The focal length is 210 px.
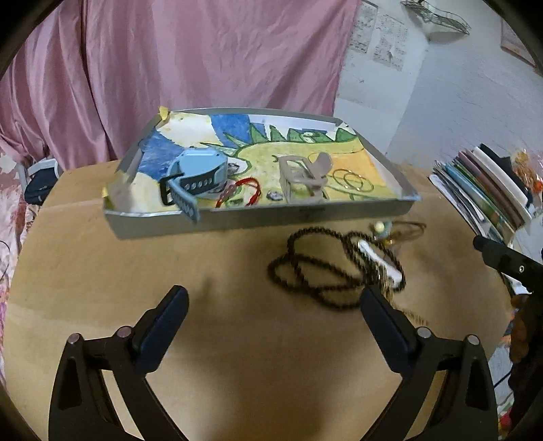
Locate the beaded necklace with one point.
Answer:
[326, 268]

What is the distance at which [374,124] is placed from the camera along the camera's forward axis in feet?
2.932

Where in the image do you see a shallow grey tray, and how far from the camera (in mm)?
[257, 222], 186 mm

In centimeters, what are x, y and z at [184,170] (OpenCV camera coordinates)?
(-8.8, -5.8, 18.9)

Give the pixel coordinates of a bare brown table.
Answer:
[238,356]

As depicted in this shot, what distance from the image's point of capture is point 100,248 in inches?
5.80

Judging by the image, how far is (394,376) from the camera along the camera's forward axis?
11.5cm

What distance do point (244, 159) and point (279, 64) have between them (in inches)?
22.66

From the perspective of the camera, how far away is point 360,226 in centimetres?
21.9

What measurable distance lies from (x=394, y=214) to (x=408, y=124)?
3.249ft

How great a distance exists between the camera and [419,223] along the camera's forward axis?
24.6 cm

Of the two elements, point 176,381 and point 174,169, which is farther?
point 174,169

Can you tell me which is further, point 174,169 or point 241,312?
point 174,169

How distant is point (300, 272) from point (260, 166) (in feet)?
0.493

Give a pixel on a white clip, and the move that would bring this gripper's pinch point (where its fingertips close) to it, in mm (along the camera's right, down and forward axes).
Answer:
(382, 261), offset (108, -3, 52)

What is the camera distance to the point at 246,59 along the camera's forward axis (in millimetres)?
536

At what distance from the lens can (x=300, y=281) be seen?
164 millimetres

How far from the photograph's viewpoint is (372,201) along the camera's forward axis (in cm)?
19.4

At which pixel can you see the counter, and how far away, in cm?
(101,271), 13.4 cm

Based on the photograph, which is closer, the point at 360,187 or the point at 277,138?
the point at 360,187

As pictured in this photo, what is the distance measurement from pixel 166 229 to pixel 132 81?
2.400 feet

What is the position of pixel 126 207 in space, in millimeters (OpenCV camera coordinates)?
(-139, -20, 161)
